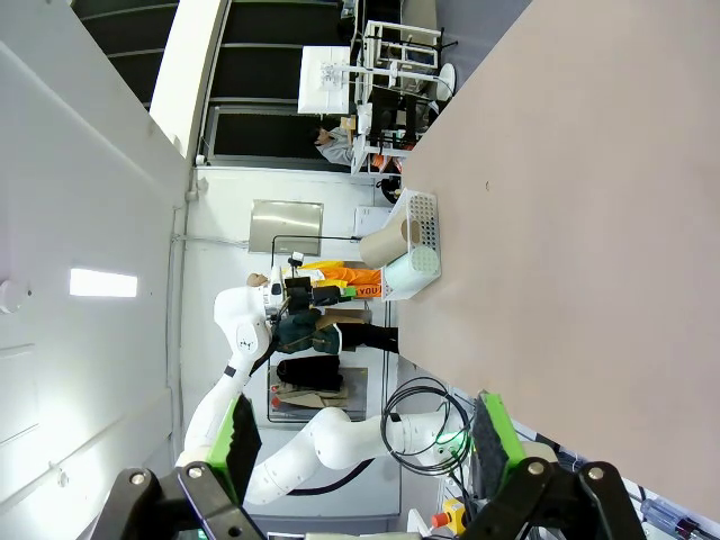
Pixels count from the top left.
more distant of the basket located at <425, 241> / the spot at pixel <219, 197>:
The spot at pixel <219, 197>
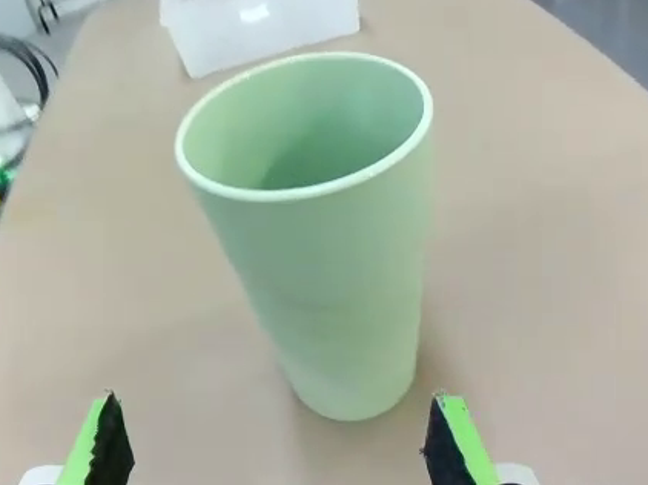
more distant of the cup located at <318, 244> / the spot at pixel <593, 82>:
The spot at pixel <593, 82>
